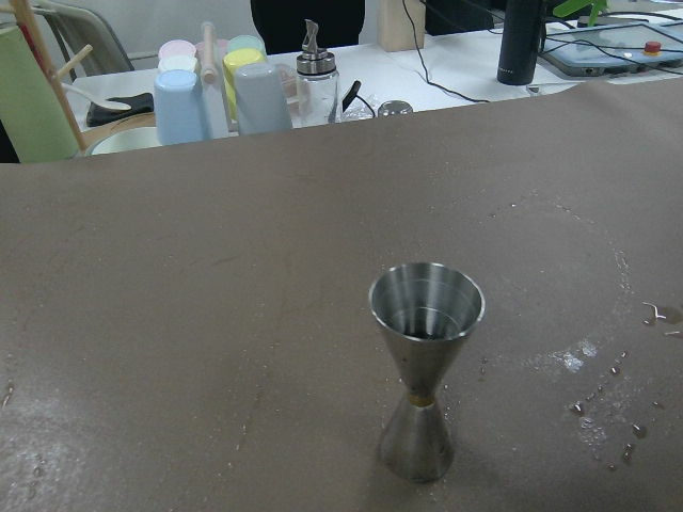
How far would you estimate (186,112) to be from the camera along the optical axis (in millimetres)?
617

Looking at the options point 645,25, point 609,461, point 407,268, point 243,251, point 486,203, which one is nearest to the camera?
point 407,268

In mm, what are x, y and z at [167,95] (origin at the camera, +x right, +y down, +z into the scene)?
(-213, -199, 604)

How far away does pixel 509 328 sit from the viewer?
34.5 centimetres

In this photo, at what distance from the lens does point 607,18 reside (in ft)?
4.026

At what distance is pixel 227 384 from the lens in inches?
12.52

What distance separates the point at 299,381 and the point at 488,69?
0.945 metres

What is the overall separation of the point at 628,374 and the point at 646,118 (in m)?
0.412

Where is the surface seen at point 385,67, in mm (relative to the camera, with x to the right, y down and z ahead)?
(97, -424, 1101)

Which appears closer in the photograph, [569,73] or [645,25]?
[569,73]

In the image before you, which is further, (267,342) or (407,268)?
(267,342)

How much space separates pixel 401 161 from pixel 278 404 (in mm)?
323

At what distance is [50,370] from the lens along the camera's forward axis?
33.3 centimetres

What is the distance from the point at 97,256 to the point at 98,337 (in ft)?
0.338

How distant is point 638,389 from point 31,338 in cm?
40.9

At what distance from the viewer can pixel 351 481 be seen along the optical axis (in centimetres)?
26.6

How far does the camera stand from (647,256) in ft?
1.308

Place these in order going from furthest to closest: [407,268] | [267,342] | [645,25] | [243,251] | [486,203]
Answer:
1. [645,25]
2. [486,203]
3. [243,251]
4. [267,342]
5. [407,268]

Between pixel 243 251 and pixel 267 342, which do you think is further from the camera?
pixel 243 251

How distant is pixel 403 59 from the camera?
114.1cm

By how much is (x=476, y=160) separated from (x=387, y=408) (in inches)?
12.86

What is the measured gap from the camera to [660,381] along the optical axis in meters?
0.306

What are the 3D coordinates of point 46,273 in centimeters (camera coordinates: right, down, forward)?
(-24.7, 1.2, 41.5)
